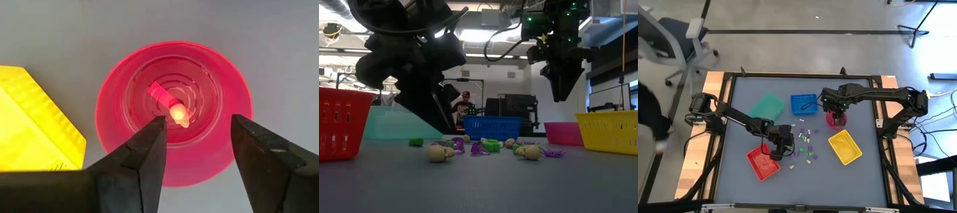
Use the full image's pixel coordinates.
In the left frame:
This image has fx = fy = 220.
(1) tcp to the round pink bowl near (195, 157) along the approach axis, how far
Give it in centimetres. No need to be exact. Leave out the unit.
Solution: 7
